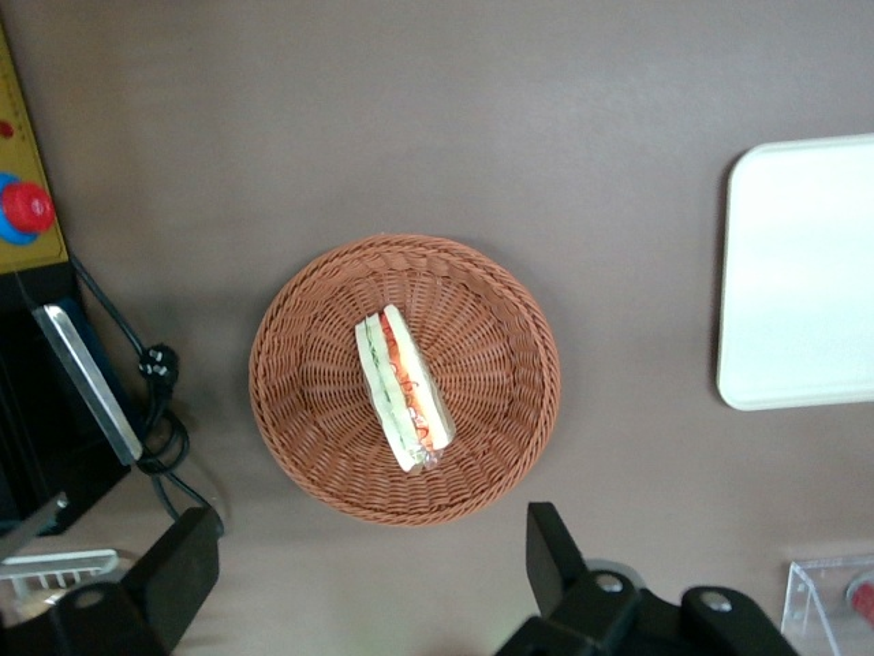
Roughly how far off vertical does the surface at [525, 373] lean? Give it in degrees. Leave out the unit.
29
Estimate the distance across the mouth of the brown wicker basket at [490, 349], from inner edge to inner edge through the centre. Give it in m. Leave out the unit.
0.273
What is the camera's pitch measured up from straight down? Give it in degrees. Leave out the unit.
15
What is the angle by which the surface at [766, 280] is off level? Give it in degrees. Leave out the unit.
1
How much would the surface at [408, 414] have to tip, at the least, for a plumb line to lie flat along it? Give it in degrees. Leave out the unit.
47
